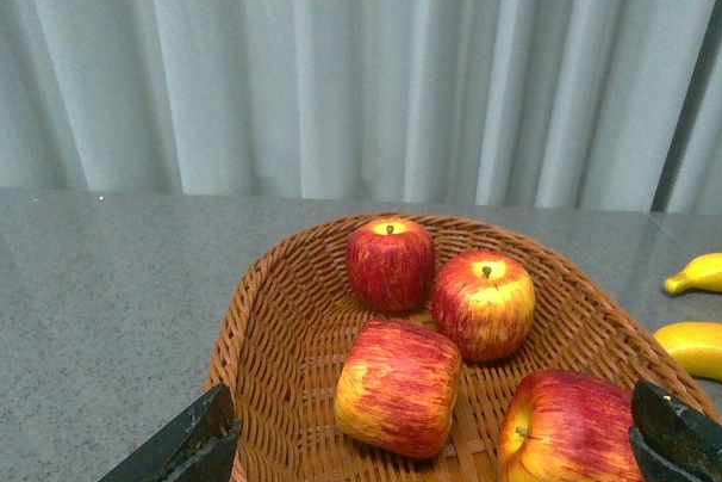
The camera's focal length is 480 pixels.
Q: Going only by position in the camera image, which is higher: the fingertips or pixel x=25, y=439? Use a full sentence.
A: In the camera image, the fingertips appear higher than pixel x=25, y=439.
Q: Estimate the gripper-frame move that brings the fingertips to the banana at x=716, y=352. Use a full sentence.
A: Move the gripper 8.9 inches right, 5.3 inches down and 7.3 inches forward.
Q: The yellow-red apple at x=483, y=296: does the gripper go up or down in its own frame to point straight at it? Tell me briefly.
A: Move the gripper down.
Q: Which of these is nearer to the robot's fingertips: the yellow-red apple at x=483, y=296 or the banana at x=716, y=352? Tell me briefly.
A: The yellow-red apple sits closer.
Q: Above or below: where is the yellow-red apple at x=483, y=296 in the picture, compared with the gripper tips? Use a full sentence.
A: The yellow-red apple at x=483, y=296 appears above the gripper tips in the picture.
